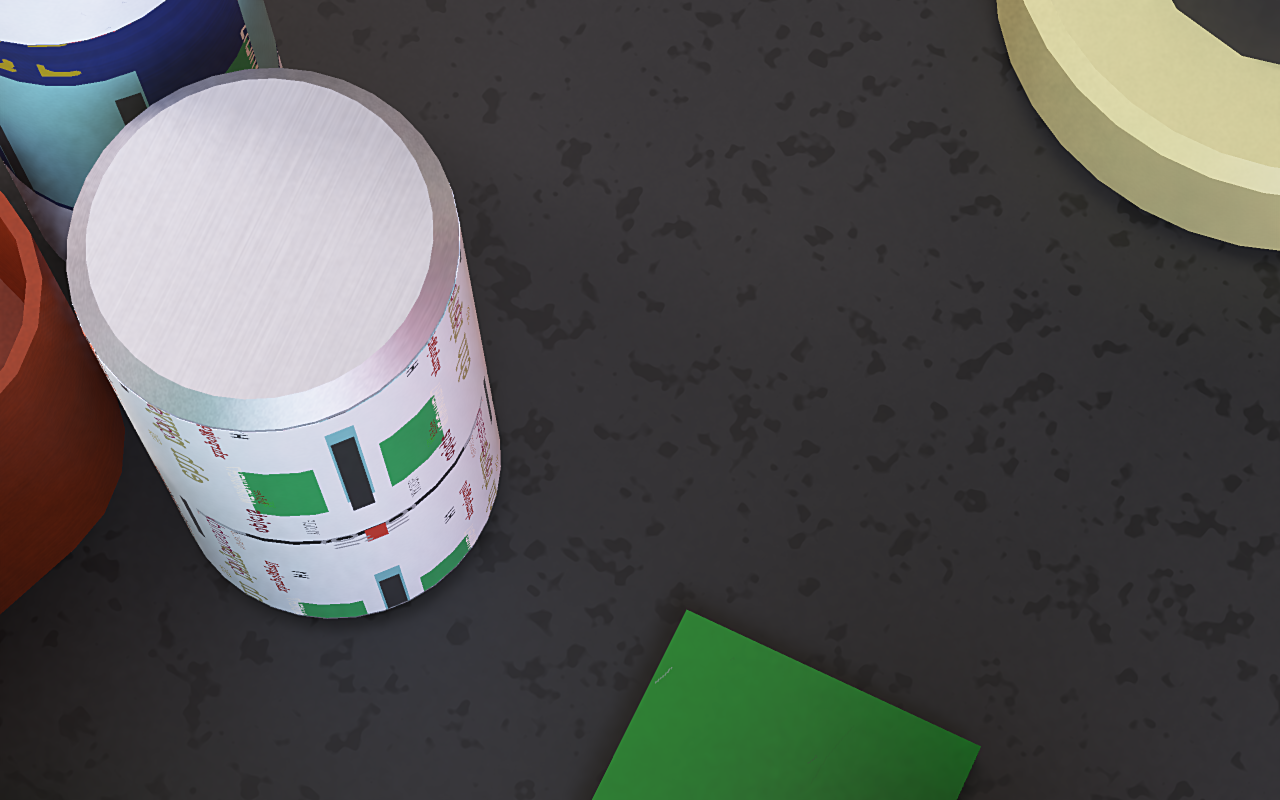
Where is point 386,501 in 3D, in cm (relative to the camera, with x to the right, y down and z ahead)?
(-4.6, 1.8, 52.4)

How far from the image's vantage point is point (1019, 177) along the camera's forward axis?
0.617 metres

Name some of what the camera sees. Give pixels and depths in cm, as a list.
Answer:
- can (293, 336): 47.6 cm

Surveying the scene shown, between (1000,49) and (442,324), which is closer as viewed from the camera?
(442,324)

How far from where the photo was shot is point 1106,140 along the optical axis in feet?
1.954

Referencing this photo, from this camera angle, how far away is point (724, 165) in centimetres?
61.9

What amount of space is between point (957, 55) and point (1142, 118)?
5.7cm

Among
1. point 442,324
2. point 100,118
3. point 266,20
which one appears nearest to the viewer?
point 442,324

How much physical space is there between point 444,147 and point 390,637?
0.357ft

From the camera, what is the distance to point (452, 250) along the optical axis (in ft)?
1.588

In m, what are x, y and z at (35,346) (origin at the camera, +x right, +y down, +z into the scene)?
(-0.109, -0.010, 0.522)

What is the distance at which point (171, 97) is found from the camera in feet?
1.621

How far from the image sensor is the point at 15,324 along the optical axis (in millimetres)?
606

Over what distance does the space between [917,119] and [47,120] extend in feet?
0.626

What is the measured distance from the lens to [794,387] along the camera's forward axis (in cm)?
60.1

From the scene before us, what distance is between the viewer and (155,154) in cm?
48.8

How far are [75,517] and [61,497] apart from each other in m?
0.013

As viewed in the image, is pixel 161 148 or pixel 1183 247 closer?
pixel 161 148
